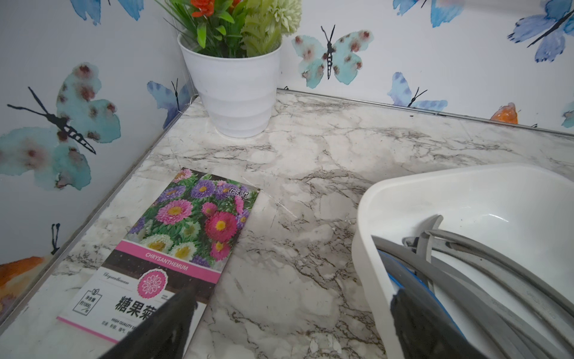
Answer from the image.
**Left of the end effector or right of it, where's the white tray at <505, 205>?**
right

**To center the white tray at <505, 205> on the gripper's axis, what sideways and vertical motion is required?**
right 26.5 cm / down 4.6 cm

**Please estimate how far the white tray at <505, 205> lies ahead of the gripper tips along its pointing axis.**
14.5 cm

